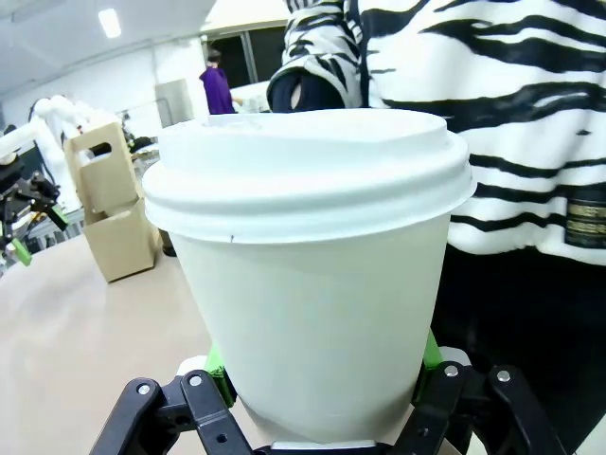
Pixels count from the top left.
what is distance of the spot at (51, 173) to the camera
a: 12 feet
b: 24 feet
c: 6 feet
c
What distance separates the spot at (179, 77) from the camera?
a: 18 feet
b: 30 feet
a
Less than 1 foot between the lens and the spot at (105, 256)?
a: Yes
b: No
b
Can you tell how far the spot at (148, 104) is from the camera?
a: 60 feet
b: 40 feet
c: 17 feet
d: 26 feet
c
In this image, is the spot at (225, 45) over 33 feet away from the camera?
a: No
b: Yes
a
